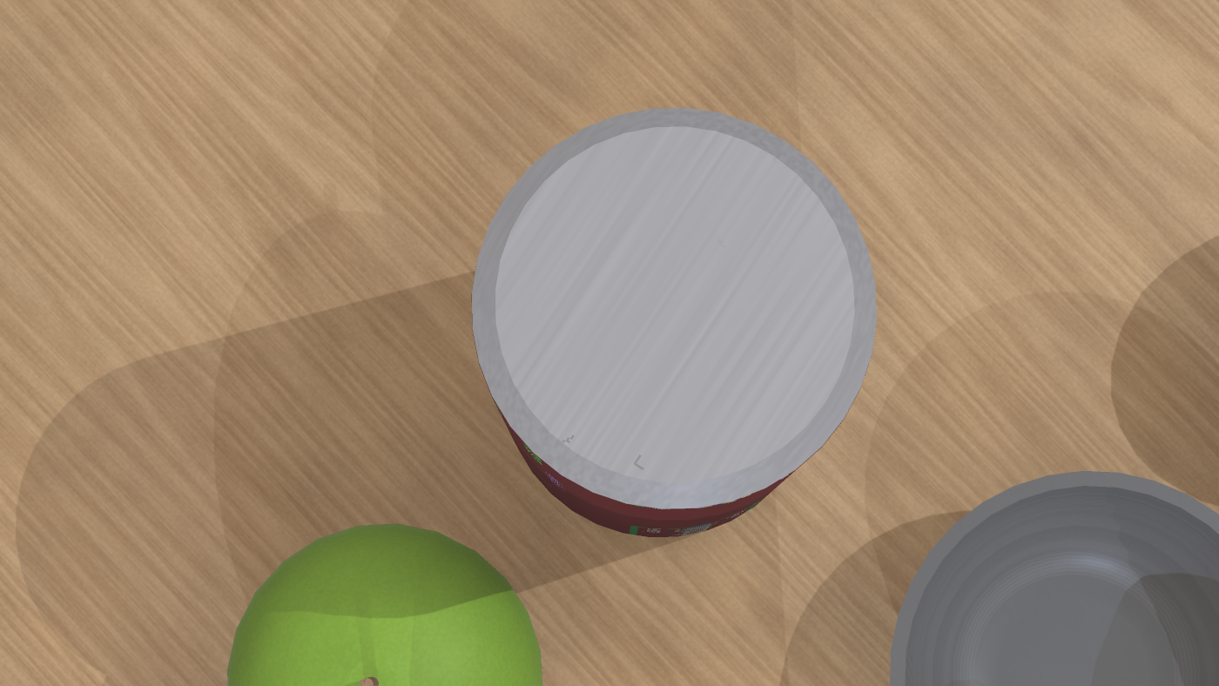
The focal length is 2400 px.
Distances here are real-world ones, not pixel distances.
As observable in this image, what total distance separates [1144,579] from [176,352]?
208 millimetres

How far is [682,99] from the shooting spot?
51.4 cm

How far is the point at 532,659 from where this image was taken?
1.519ft

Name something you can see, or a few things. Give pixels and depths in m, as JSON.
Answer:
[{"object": "can", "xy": [672, 318], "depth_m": 0.386}]

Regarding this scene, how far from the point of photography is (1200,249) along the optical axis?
1.674ft

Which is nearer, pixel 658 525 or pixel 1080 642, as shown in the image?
pixel 658 525

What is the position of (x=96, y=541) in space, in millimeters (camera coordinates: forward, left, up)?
(503, 108, -42)

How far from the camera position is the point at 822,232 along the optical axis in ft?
1.270

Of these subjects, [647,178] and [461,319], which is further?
[461,319]

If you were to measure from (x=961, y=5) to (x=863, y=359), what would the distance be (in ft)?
0.504

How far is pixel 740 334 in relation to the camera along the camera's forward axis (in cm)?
38.5

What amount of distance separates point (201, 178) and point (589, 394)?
0.159 meters

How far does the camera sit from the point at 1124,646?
49.6 centimetres

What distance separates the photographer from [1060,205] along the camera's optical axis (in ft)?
1.678

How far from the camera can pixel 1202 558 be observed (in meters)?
0.485

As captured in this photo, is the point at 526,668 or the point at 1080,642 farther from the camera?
the point at 1080,642

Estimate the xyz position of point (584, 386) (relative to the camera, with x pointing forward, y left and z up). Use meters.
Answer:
(0.384, 0.004, -0.007)

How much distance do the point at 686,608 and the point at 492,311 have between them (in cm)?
13.5
